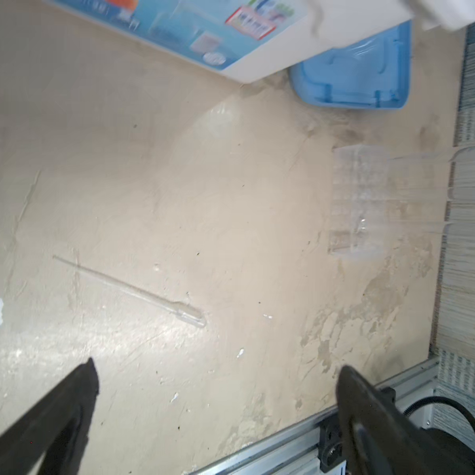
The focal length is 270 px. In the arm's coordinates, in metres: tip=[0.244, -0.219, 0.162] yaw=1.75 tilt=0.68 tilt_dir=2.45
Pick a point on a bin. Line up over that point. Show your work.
Bin: pixel (263, 52)
Going straight down, the gripper lands at: (117, 287)
Offset right in the image ≈ 0.090 m
Offset up in the image ≈ 0.167 m
Image right, in the arm's axes = (cos(yaw), sin(yaw)) = (cos(1.75), sin(1.75)) = (-0.178, 0.984)
Image up, in the arm's axes = (-sin(yaw), cos(yaw)) = (-0.984, -0.178)
Move = offset right * image right + offset up * image up = 0.090 * (-0.178, 0.984) + 0.167 * (-0.984, -0.178) = (-0.180, 0.059) m
New position = tip + move = (0.244, -0.219) + (-0.180, 0.059) = (0.064, -0.160) m
Distance to move = sqrt((-0.180)^2 + 0.059^2) = 0.189 m
Already lined up (within 0.02 m)? 0.189 >= 0.02, so no
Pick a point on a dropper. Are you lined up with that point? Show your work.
Dropper: pixel (130, 289)
Going straight down, the gripper lands at: (117, 287)
Offset right in the image ≈ 0.012 m
Offset up in the image ≈ -0.003 m
Image right, in the arm's axes = (cos(yaw), sin(yaw)) = (cos(1.75), sin(1.75)) = (-0.178, 0.984)
Image up, in the arm's axes = (-sin(yaw), cos(yaw)) = (-0.984, -0.178)
Move = offset right * image right + offset up * image up = 0.012 * (-0.178, 0.984) + (-0.003) * (-0.984, -0.178) = (0.001, 0.012) m
New position = tip + move = (0.244, -0.219) + (0.001, 0.012) = (0.245, -0.207) m
Distance to move = sqrt(0.001^2 + 0.012^2) = 0.012 m
Lined up (within 0.02 m)? 0.012 < 0.02, so yes
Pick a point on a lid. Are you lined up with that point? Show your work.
Lid: pixel (357, 69)
Going straight down, the gripper lands at: (117, 287)
Offset right in the image ≈ 0.305 m
Offset up in the image ≈ 0.236 m
Image right, in the arm's axes = (cos(yaw), sin(yaw)) = (cos(1.75), sin(1.75)) = (-0.178, 0.984)
Image up, in the arm's axes = (-sin(yaw), cos(yaw)) = (-0.984, -0.178)
Move = offset right * image right + offset up * image up = 0.305 * (-0.178, 0.984) + 0.236 * (-0.984, -0.178) = (-0.287, 0.258) m
New position = tip + move = (0.244, -0.219) + (-0.287, 0.258) = (-0.043, 0.039) m
Distance to move = sqrt((-0.287)^2 + 0.258^2) = 0.386 m
Lined up (within 0.02 m)? 0.386 >= 0.02, so no
